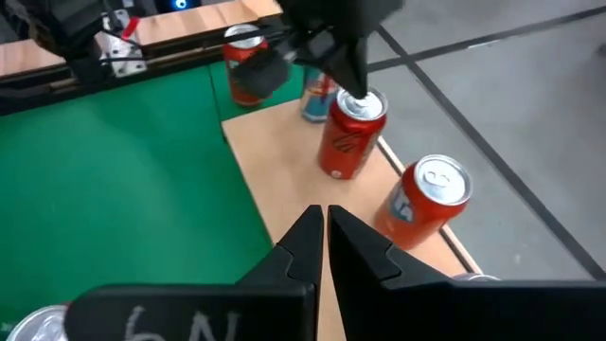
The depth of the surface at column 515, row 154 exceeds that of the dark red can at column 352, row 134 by 124.9 cm.
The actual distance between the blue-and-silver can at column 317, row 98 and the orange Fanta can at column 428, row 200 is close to 21.0 cm.
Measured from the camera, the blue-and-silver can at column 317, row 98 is 42.0 cm away.
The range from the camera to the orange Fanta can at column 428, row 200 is 27.7 cm.
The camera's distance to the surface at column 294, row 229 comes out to 8.4 cm.
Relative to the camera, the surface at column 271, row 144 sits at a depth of 44.2 cm.
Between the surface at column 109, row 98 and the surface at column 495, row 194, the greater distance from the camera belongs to the surface at column 495, row 194.
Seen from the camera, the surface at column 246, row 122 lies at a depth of 45.9 cm.
